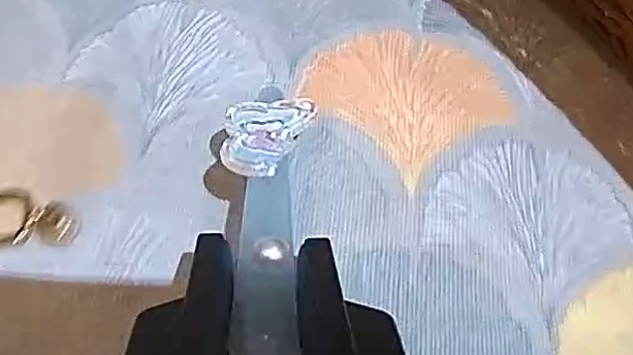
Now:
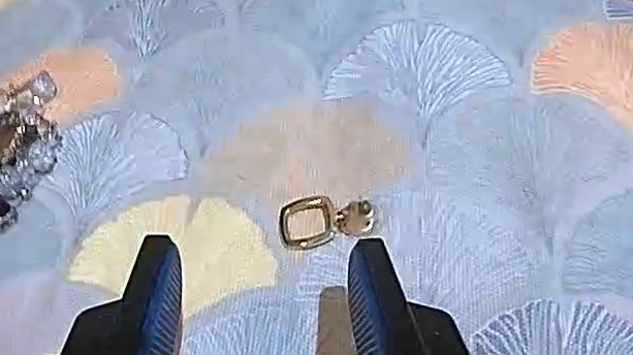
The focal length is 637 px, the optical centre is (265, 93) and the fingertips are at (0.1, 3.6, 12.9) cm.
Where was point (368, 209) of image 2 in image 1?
[62, 216]
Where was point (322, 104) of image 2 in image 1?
[59, 87]
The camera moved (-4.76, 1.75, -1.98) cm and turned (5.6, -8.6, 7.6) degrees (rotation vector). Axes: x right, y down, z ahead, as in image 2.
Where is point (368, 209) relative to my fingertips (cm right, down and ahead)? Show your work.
Match in image 1: (62, 216)
Lens distortion: small
Corrected for the turn = (62, 216) rotated by (-5.6, 8.6, -7.6) degrees = (181, 296)
Shift in x = 181 - 368 = -187 px
Pixels from centre = 181 - 265 = -84 px
Depth = (focal length * move right - pixels from centre * move ahead) / shift = (637 * (-4.76) - (-84) * (-1.98)) / (-187) = (-3032.12 - 166.32) / (-187) = -3198.44 / (-187) = 17.1 cm
Right of the camera = (x - centre x) * depth / focal length = (368 - 265) * 17.1 / 637 = 2.8 cm
Down from the camera = (y - centre y) * depth / focal length = (209 - 93) * 17.1 / 637 = 3.1 cm
Offset = (right, down, depth) - fingertips = (2.8, 3.1, 17.1) - (0.1, 3.6, 12.9) = (2.7, -0.5, 4.2) cm
Between the fingers? no
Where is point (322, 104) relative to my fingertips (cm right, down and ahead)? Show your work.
Match in image 1: (59, 87)
Lens distortion: small
Corrected for the turn = (59, 87) rotated by (-5.6, 8.6, -7.6) degrees = (164, 169)
Shift in x = 164 - 322 = -158 px
Pixels from centre = 164 - 265 = -101 px
Depth = (focal length * move right - pixels from centre * move ahead) / shift = (637 * (-4.76) - (-101) * (-1.98)) / (-158) = (-3032.12 - 199.98) / (-158) = -3232.1 / (-158) = 20.5 cm
Right of the camera = (x - centre x) * depth / focal length = (322 - 265) * 20.5 / 637 = 1.8 cm
Down from the camera = (y - centre y) * depth / focal length = (104 - 93) * 20.5 / 637 = 0.4 cm
Offset = (right, down, depth) - fingertips = (1.8, 0.4, 20.5) - (0.1, 3.6, 12.9) = (1.7, -3.2, 7.6) cm
Between the fingers? no
